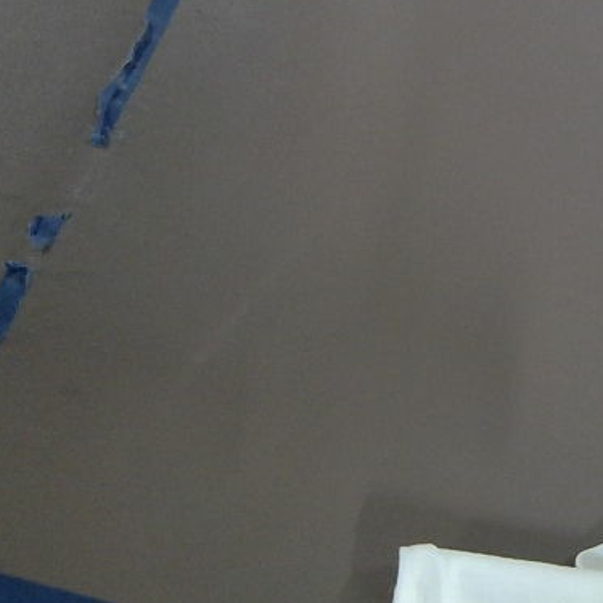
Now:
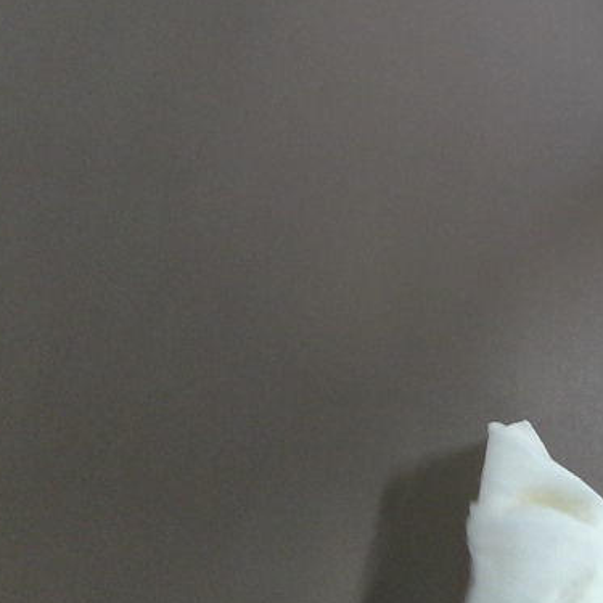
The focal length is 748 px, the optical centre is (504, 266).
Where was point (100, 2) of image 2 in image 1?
out of view
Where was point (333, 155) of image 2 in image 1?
out of view
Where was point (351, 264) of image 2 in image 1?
out of view
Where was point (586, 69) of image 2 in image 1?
out of view
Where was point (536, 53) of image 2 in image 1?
out of view
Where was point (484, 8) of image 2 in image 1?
out of view
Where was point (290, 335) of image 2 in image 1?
out of view
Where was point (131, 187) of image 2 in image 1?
out of view
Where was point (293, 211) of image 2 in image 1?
out of view
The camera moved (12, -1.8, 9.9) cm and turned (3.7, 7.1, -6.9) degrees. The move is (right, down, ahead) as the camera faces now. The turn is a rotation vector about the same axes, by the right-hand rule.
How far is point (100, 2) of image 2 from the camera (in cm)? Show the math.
In image 1: out of view, so can't triangulate
Depth ≈ 23.3 cm
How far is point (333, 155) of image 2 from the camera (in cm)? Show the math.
In image 1: out of view, so can't triangulate
Depth ≈ 23.9 cm
